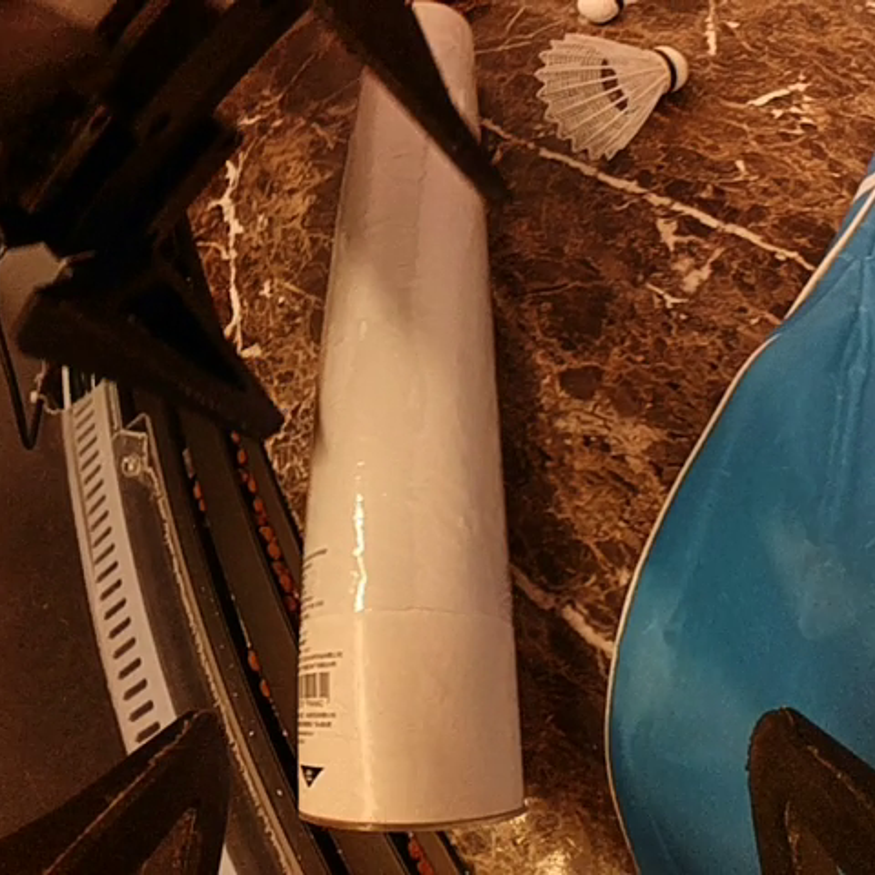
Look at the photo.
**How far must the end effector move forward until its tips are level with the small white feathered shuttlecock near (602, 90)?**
24.3 cm

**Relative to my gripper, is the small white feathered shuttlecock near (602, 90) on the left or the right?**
right

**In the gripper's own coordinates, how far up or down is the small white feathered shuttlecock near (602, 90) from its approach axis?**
up 12.3 cm

